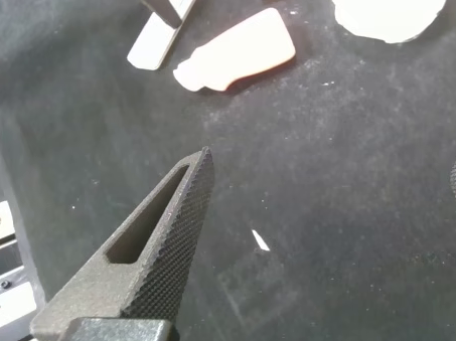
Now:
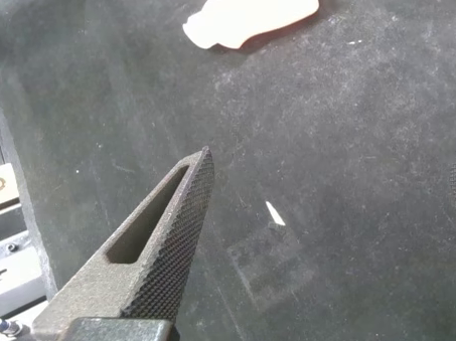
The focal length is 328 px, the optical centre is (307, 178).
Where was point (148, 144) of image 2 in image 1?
[141, 180]
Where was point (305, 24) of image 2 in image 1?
[284, 68]
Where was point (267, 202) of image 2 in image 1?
[253, 230]
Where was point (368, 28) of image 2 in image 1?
[340, 71]
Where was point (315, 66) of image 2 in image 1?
[294, 106]
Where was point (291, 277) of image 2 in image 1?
[277, 299]
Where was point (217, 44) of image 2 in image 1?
[205, 87]
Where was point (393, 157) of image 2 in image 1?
[364, 185]
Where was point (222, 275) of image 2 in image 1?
[213, 300]
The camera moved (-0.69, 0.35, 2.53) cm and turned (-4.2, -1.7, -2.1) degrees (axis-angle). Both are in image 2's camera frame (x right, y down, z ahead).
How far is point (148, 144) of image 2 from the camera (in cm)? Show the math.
In image 1: (141, 180)
Lens distortion: small
With the camera's turn undone = (141, 180) rotated by (4.2, 1.7, 2.1) degrees = (153, 150)
Shift in y = 150 - 144 = 6 px, too small to triangulate
Depth: about 28.5 cm
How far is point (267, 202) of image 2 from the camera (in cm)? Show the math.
In image 1: (253, 230)
Lens distortion: small
With the camera's turn undone = (253, 230) rotated by (4.2, 1.7, 2.1) degrees = (262, 204)
Shift in x = 262 - 267 = -5 px, too small to triangulate
Depth: about 24.0 cm
